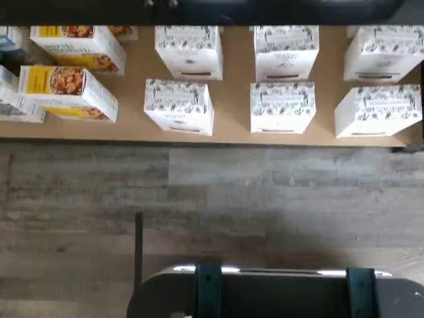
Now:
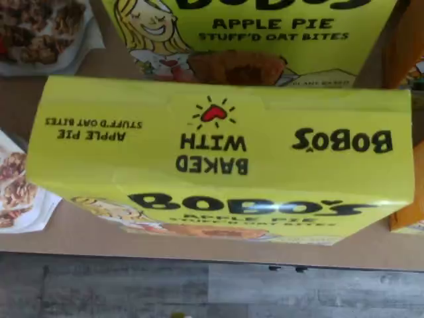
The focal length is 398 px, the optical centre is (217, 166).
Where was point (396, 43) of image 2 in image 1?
out of view
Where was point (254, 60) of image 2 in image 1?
out of view
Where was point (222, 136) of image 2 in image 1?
out of view
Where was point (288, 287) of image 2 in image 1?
[245, 170]
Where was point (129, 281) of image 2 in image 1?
[93, 167]
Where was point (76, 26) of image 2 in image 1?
out of view
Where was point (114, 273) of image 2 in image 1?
[78, 159]
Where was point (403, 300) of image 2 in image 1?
[354, 179]
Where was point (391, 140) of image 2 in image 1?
out of view
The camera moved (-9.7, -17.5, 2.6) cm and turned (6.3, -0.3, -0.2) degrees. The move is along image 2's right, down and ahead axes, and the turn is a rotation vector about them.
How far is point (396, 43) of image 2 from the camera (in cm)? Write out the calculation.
Same point in image 1: out of view, so can't triangulate
Depth ≈ 28.8 cm
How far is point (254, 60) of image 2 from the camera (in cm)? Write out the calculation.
Same point in image 1: out of view, so can't triangulate
Depth ≈ 26.0 cm
